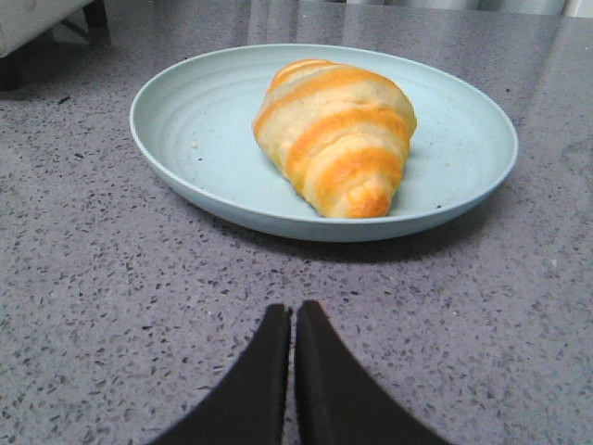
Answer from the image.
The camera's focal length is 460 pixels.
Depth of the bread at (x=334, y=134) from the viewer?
20.2 centimetres

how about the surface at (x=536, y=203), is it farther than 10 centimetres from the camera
yes

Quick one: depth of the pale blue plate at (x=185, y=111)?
27.2 centimetres

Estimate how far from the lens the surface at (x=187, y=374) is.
14.9 centimetres

